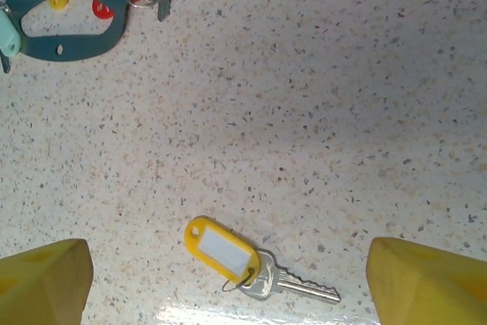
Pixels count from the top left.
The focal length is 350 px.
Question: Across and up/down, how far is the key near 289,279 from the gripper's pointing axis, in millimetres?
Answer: Right by 32 mm, then down by 77 mm.

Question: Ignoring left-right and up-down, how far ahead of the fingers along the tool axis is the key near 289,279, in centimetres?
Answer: 5.8 cm.

